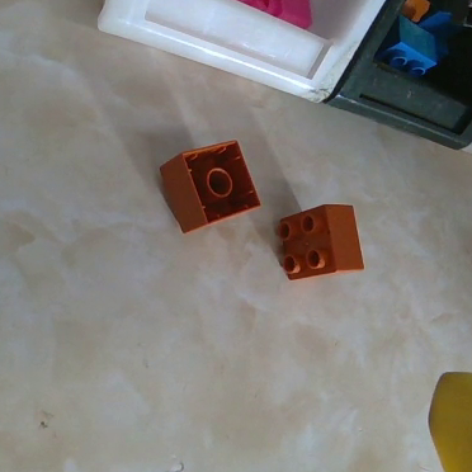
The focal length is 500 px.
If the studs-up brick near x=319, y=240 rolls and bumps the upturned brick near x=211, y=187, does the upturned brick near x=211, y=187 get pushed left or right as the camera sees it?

left

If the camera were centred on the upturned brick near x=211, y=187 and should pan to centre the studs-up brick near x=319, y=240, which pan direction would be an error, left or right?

left

